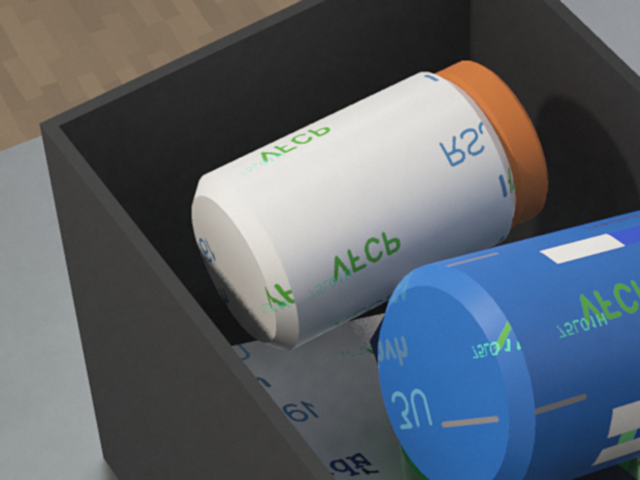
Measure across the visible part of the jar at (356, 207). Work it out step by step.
Actual size ≈ 13.5 cm
Opposite edges: (212, 280), (530, 121)
Size in pixels = √((530 - 212)² + (280 - 121)²) = 356 px
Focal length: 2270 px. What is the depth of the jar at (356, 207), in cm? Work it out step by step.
Depth = focal length · actual size / size in pixels = 2270 · 13.5 / 356 = 86.1 cm
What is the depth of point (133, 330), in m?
0.87
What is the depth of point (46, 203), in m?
1.12
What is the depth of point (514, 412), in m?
0.73
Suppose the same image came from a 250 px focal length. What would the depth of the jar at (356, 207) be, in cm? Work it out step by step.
Depth = focal length · actual size / size in pixels = 250 · 13.5 / 356 = 9.5 cm
